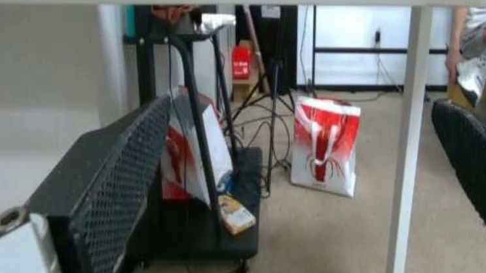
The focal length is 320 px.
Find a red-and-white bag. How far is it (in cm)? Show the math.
Location: (325, 124)
Endpoints: (293, 144), (354, 148)
Size in pixels = sqrt((354 - 293)**2 + (148 - 144)**2) = 61 px
Physical size ~ 28.1 cm
Depth = focal length * physical size / size in pixels = 320 * 28.1 / 61 = 147.4 cm
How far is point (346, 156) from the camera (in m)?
1.428
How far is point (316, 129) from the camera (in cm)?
144.7
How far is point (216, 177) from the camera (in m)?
1.167
